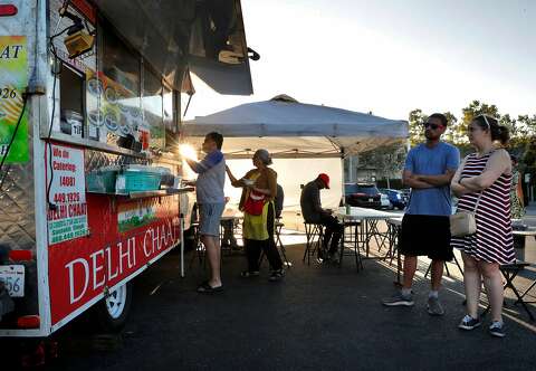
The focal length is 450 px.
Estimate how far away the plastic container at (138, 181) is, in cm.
343.4
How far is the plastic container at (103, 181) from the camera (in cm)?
310.4
